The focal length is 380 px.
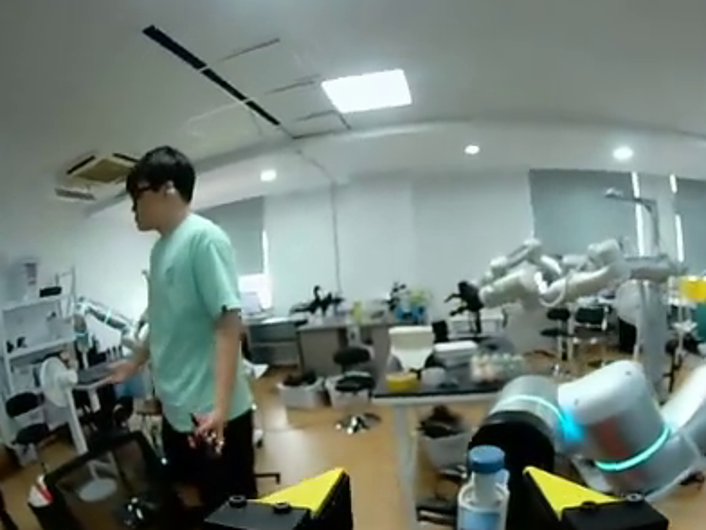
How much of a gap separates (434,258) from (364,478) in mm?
3252

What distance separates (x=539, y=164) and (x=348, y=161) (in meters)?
2.458

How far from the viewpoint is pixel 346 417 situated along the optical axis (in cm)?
312.5

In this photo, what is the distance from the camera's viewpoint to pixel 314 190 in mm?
5273

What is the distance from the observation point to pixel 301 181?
487.7 centimetres

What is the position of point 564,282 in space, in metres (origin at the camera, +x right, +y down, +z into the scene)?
(0.799, 0.046, 1.299)

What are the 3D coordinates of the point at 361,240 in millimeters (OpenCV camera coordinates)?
(103, -323, 5098)

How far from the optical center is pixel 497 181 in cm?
476.3

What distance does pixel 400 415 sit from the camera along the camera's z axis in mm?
1472

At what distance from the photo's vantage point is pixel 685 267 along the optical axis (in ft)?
4.702

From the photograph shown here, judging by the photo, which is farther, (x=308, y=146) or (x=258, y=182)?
(x=258, y=182)

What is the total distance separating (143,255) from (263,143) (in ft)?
9.618

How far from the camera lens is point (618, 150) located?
349.1 cm

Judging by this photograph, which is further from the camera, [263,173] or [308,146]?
[263,173]

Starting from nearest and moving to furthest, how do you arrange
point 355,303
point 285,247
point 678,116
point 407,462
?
point 407,462 < point 678,116 < point 355,303 < point 285,247

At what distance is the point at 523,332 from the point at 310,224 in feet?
10.360

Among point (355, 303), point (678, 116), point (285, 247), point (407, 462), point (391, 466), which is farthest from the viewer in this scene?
point (285, 247)

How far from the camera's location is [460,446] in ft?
6.565

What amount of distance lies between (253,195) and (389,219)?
77.83 inches

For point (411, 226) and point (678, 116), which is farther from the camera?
point (411, 226)

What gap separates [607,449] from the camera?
307mm

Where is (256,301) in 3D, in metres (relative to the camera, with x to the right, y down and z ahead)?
(-1.395, 0.490, 5.386)

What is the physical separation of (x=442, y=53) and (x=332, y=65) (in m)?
0.715
